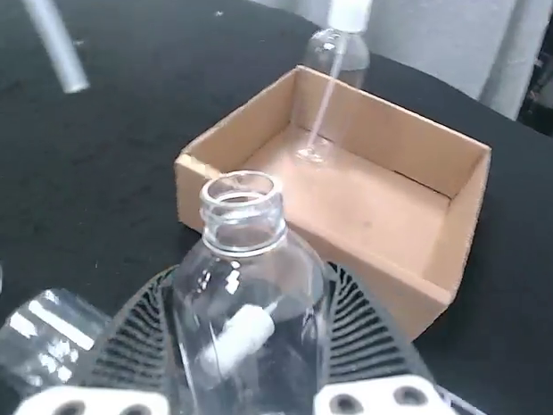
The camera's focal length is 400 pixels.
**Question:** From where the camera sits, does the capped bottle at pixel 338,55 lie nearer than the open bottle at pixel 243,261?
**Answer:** no

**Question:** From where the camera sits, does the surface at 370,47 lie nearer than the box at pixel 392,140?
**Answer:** no

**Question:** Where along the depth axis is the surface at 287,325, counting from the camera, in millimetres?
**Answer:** Approximately 102 mm.

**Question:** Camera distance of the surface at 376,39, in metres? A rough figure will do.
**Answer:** Somewhere near 0.57 m.

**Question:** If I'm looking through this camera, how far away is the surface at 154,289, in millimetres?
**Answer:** I'd say 109 mm.

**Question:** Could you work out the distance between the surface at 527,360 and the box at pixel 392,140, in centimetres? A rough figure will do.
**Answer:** My estimate is 17 cm.

